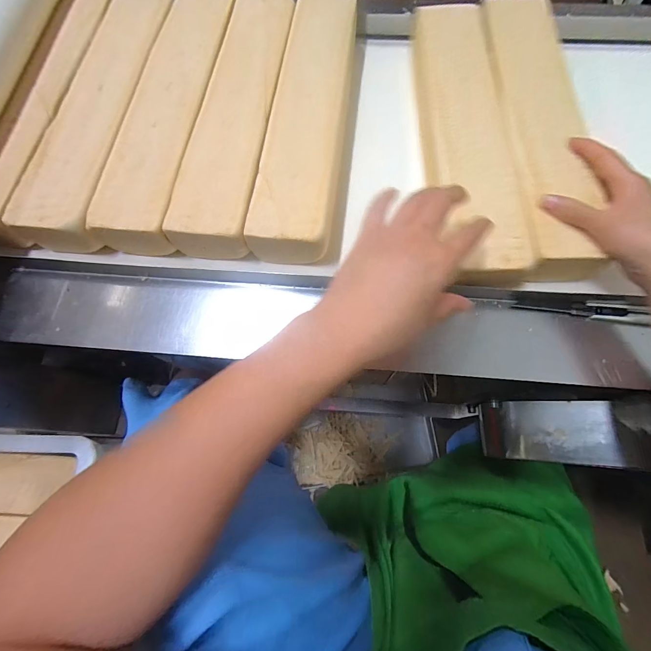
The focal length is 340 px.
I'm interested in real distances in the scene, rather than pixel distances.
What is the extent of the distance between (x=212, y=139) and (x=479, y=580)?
1.802ft

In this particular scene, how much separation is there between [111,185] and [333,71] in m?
0.268

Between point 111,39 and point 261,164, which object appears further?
point 111,39

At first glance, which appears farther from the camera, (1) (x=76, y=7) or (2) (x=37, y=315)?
(1) (x=76, y=7)

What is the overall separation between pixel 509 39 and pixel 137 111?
1.418ft

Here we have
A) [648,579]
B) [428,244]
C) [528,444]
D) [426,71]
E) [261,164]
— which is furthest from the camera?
[648,579]

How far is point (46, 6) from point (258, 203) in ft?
1.313

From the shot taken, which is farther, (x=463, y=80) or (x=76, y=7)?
(x=76, y=7)

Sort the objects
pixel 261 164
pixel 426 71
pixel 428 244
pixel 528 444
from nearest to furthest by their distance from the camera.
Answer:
pixel 428 244
pixel 261 164
pixel 426 71
pixel 528 444

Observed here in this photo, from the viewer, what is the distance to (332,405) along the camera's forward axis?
117.5 cm

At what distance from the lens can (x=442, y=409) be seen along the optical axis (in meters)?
1.147

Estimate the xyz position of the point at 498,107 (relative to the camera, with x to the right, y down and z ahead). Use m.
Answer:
(0.186, -0.235, 0.362)

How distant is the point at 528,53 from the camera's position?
382 millimetres

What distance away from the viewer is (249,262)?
37.1 centimetres

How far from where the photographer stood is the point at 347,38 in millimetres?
397

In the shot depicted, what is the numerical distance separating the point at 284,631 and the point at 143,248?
0.354 meters

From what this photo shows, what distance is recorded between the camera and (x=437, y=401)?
3.959 ft

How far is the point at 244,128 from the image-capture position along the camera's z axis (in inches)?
14.24

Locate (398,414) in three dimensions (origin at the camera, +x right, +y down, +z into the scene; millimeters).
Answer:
(251, 303, 1172)

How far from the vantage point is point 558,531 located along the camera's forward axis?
458 millimetres

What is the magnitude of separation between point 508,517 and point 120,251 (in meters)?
0.604

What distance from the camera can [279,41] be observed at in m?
0.401

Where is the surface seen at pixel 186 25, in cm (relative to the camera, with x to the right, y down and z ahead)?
(-17.0, -36.7, 41.6)
